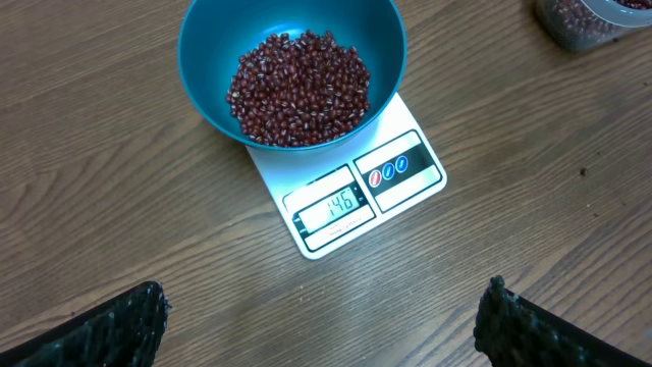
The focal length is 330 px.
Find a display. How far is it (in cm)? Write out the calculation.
Position in the image: (338, 204)
Endpoints: (304, 223), (355, 195)
Apparent span = sqrt((355 - 304)**2 + (223 - 195)**2) = 58 px
Physical span ~ 5.2 cm
Distance from the camera = focal length * physical span / apparent span = 330 * 5.2 / 58 = 29.6 cm
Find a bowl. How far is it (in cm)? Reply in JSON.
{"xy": [227, 25], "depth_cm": 28.1}
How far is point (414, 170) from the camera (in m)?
0.308
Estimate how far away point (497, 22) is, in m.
0.368
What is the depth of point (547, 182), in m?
0.323
